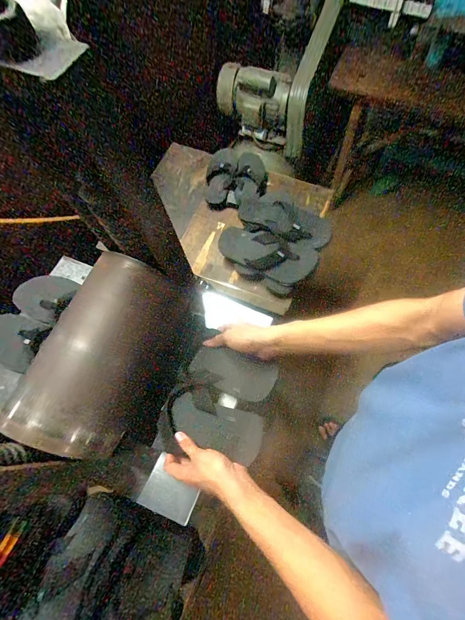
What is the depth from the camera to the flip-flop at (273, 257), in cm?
88.0
